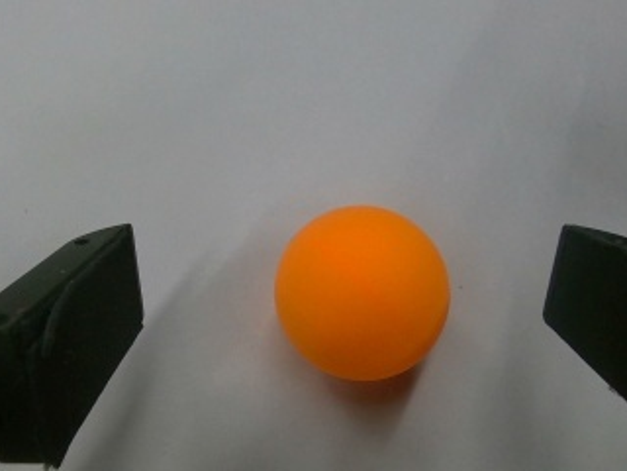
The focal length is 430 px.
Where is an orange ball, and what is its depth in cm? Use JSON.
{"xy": [363, 293], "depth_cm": 8.3}
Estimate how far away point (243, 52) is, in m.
0.164
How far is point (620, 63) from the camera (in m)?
0.189
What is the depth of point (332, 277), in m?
0.083
